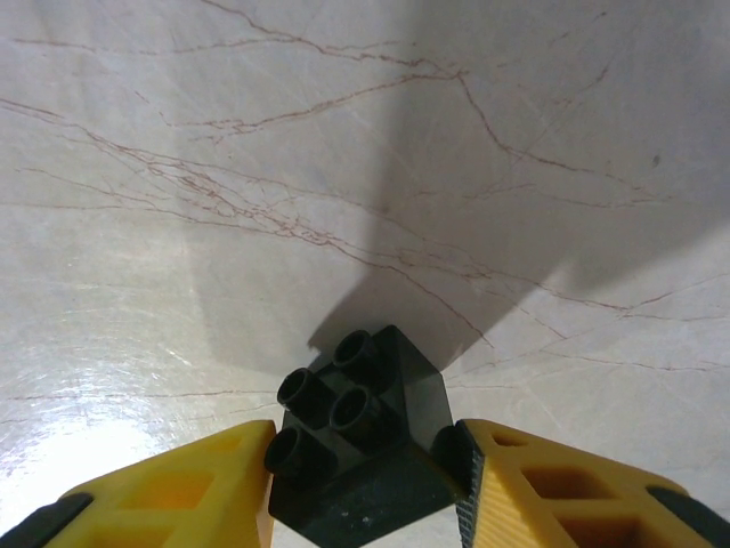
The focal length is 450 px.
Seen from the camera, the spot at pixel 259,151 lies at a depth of 7.9 cm.
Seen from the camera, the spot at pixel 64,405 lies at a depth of 10.9 cm.
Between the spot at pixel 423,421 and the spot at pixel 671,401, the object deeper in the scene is the spot at pixel 671,401.
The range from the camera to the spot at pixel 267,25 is 6.9 cm.
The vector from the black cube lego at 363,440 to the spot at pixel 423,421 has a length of 1.2 cm.
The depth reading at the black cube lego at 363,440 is 7.5 cm.
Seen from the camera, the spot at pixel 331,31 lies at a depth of 7.0 cm.
